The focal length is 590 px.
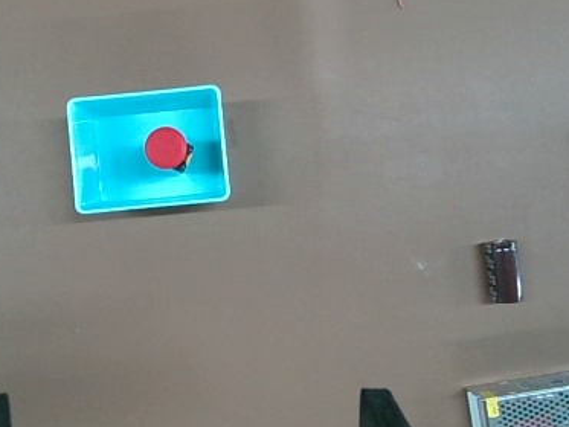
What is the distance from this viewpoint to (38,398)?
1.970ft

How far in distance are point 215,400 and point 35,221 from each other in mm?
263

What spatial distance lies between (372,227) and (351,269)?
4.8 cm

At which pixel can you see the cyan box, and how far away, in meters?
(147, 101), 0.557 meters

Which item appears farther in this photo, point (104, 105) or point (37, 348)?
point (37, 348)

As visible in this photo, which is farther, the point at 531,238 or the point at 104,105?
the point at 531,238

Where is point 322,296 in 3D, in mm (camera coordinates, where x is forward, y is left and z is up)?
(624, -38, -85)

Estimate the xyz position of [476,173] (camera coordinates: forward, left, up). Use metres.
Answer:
(0.635, -0.198, 0.043)

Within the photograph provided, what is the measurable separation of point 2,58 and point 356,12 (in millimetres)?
376

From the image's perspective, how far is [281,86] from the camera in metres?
0.615

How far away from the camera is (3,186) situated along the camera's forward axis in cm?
59.2

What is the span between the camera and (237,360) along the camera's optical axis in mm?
618

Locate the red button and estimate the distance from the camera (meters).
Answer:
(168, 147), 0.522 meters

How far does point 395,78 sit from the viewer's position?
2.052 ft

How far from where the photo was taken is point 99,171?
59.9 centimetres

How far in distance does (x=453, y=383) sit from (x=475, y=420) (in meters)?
0.041

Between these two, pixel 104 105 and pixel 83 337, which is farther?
pixel 83 337

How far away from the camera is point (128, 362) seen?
0.608 meters

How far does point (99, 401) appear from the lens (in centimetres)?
60.6
